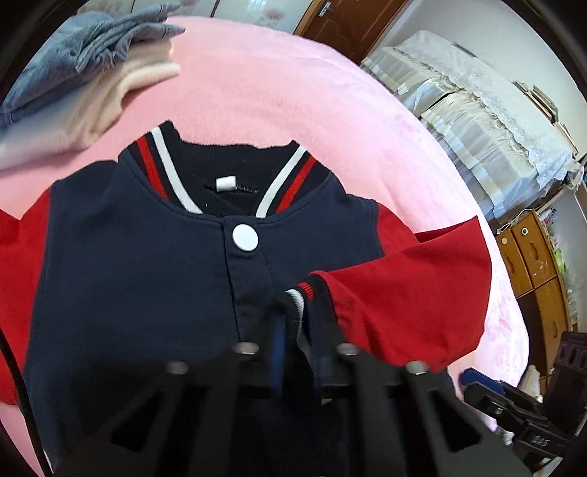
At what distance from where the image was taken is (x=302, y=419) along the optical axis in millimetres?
86

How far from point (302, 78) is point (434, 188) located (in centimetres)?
31.4

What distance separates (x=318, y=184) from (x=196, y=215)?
3.86 inches

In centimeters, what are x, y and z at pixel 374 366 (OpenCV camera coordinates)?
(2.6, 3.7, 6.1)

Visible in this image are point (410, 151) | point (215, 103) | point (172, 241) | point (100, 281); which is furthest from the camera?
point (410, 151)

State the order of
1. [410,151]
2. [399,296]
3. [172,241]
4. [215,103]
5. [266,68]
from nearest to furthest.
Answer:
[172,241], [399,296], [215,103], [266,68], [410,151]

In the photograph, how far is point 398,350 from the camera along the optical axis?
4.69 inches

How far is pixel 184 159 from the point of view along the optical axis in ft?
0.428

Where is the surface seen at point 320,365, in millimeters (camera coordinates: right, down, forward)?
(9, 38, 67)

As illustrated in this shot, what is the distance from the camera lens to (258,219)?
0.139 metres

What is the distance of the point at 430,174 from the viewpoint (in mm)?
338

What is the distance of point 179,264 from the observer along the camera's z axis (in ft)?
0.341

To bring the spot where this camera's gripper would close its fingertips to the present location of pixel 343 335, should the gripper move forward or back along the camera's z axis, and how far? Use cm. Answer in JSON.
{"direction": "back", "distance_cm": 4.8}

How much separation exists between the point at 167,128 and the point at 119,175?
50 millimetres

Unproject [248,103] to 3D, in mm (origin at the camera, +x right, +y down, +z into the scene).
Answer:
(-50, -168, 218)

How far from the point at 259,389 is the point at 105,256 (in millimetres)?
96

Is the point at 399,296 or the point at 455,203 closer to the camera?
the point at 399,296

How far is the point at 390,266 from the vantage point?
0.143 m

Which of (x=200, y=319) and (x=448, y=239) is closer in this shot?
(x=200, y=319)

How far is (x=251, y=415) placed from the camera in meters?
0.080

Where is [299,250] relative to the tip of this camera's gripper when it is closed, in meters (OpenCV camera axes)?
(0.005, -0.034, 0.010)

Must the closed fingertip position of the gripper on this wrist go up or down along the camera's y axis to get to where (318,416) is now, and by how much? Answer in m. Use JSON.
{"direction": "down", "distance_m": 0.048}

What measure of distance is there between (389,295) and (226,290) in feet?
0.318

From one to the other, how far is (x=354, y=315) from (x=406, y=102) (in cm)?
145.8

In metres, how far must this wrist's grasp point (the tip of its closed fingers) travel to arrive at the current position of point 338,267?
0.041

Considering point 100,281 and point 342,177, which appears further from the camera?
point 342,177

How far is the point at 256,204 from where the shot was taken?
146 mm
